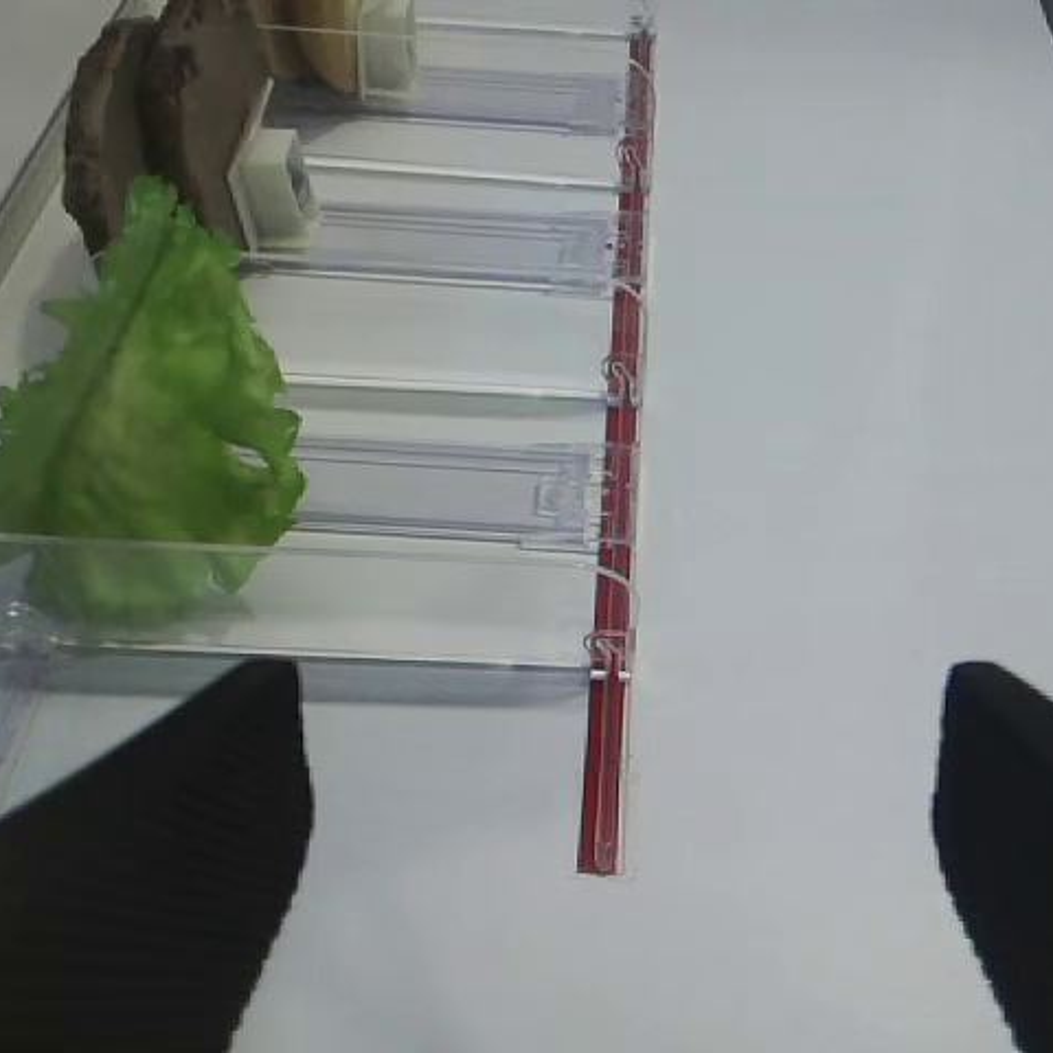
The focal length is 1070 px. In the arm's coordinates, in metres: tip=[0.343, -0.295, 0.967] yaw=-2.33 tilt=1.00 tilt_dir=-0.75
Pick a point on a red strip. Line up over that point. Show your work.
Red strip: pixel (615, 661)
Going straight down, the gripper lands at: (631, 1006)
Offset right in the picture ≈ -0.005 m
Offset up in the picture ≈ 0.093 m
Picture right, in the arm's axes = (cos(yaw), sin(yaw)) = (cos(-2.33), sin(-2.33)) = (-0.688, -0.725)
Picture up, in the arm's axes = (-sin(yaw), cos(yaw)) = (0.725, -0.688)
Move = offset right · picture right + offset up · picture up = -0.005 · (-0.688, -0.725) + 0.093 · (0.725, -0.688) = (0.071, -0.060) m
New position = tip + move = (0.343, -0.295) + (0.071, -0.060) = (0.414, -0.355) m
Length of the move = √(0.071² + (-0.060)²) = 0.093 m
Lined up to begin with (within 0.02 m)? 0.093 ≥ 0.02, so no
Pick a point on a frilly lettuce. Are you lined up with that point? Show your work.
Frilly lettuce: pixel (132, 420)
Going straight down, the gripper lands at: (631, 1006)
Offset right in the picture ≈ -0.132 m
Offset up in the picture ≈ 0.132 m
Picture right, in the arm's axes = (cos(yaw), sin(yaw)) = (cos(-2.33), sin(-2.33)) = (-0.688, -0.725)
Picture up, in the arm's axes = (-sin(yaw), cos(yaw)) = (0.725, -0.688)
Move = offset right · picture right + offset up · picture up = -0.132 · (-0.688, -0.725) + 0.132 · (0.725, -0.688) = (0.187, 0.005) m
New position = tip + move = (0.343, -0.295) + (0.187, 0.005) = (0.530, -0.290) m
Length of the move = √(0.187² + 0.005²) = 0.187 m
Lined up (within 0.02 m)? 0.187 ≥ 0.02, so no
